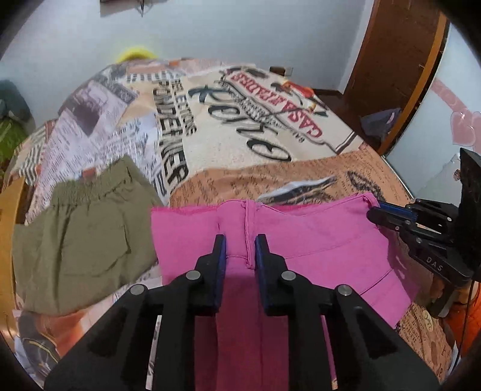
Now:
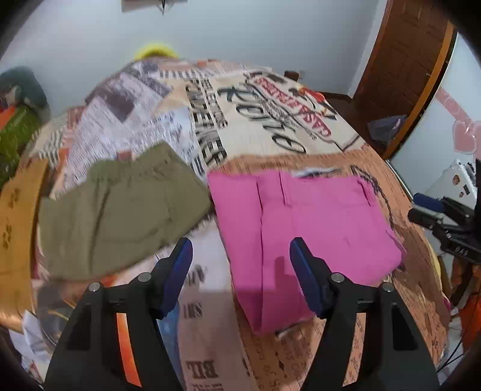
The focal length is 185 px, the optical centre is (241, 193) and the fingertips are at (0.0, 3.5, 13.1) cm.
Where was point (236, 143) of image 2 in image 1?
[203, 154]
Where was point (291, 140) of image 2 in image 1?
[272, 145]
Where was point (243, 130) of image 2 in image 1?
[213, 136]
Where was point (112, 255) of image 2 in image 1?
[75, 290]
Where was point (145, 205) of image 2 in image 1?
[103, 234]
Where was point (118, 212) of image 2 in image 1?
[78, 242]
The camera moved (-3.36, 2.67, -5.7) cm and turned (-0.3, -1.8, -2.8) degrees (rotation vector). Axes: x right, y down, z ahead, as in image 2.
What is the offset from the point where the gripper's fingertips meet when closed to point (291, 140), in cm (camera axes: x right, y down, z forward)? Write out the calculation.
Match in image 1: (272, 145)
Lens distortion: too large to triangulate
Depth ~ 31.1 cm
Right of the camera ~ 9.0 cm
Down from the camera ~ -9.5 cm
From the fingertips = (right, down, depth) - fingertips = (9.0, -9.5, 31.1) - (0.0, 3.5, 13.1) = (9.0, -13.0, 18.0) cm
If I closed now, would that point be between the fingertips? no
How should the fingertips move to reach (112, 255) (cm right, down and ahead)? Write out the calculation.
Match in image 1: (75, 290)
Lens distortion: too large to triangulate
Depth ~ 20.1 cm
Right of the camera ~ -18.0 cm
Down from the camera ~ 8.6 cm
From the fingertips = (right, down, depth) - fingertips = (-18.0, 8.6, 20.1) - (0.0, 3.5, 13.1) = (-18.0, 5.1, 7.0) cm
If I closed now, would that point be between the fingertips? no
